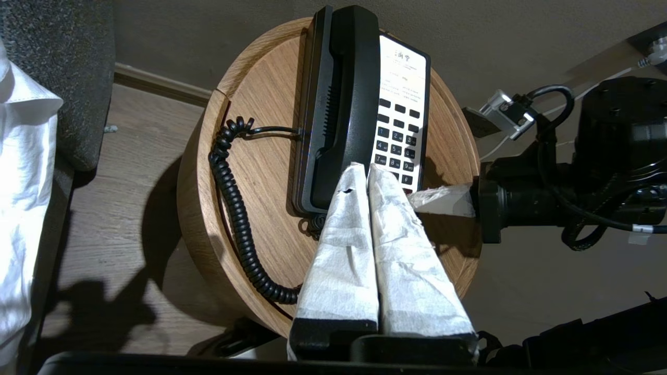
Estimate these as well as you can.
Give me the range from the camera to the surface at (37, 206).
286mm.
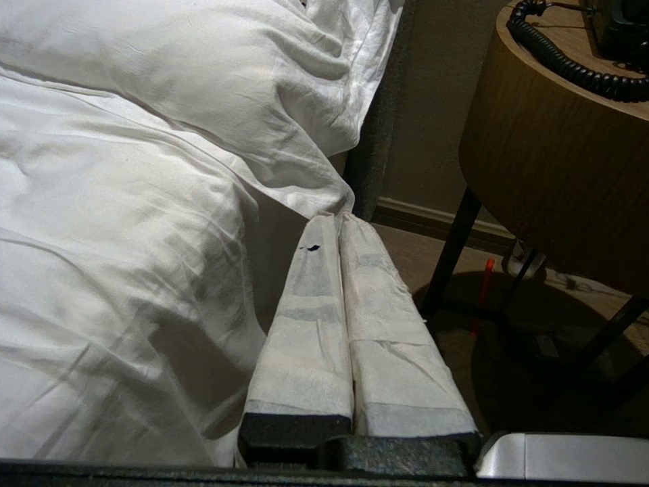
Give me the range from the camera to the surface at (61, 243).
247mm.
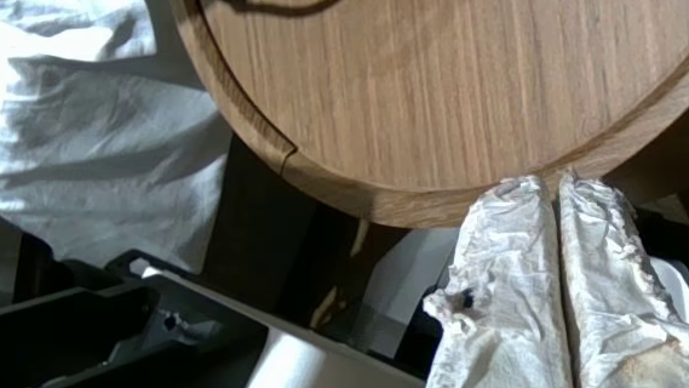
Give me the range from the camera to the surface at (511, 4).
340mm.
